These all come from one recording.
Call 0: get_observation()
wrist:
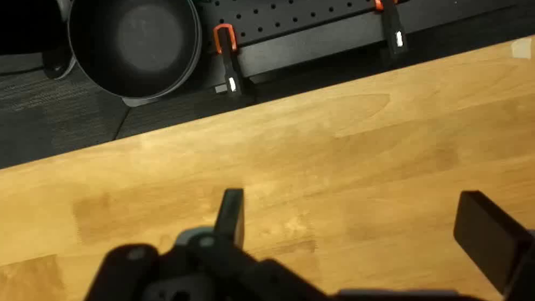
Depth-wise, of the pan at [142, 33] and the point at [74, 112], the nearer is the pan at [142, 33].
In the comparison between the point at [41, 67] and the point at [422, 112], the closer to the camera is the point at [422, 112].
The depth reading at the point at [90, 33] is 0.571 m.
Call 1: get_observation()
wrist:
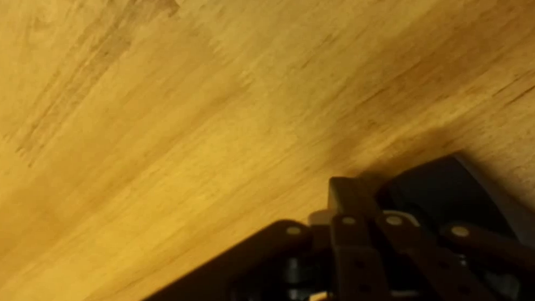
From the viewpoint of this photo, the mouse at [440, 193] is 0.159 m away.
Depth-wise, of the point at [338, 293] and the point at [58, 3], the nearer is the point at [338, 293].
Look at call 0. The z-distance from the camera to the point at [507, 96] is 0.511 m.
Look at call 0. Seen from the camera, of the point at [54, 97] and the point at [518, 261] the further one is the point at [54, 97].
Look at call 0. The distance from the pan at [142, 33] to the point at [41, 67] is 1.086 m.
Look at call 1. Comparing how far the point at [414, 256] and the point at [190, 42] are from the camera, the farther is the point at [190, 42].
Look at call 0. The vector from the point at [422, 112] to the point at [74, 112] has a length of 1.308 m.
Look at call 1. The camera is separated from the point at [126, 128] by 0.206 m.
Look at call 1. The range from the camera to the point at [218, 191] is 0.207 m.
